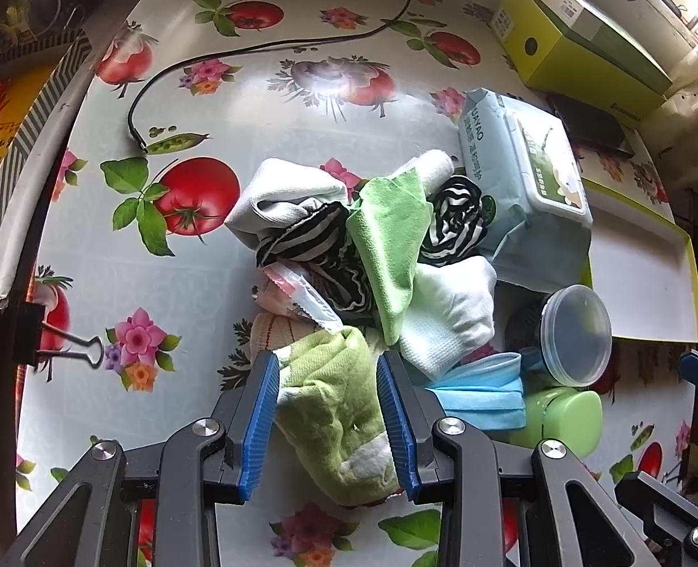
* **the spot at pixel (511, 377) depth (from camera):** 224 mm.
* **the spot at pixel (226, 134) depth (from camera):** 255 mm.
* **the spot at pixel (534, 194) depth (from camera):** 212 mm.
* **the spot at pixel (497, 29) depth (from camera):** 371 mm.
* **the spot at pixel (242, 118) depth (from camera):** 262 mm.
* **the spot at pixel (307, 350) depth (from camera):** 161 mm.
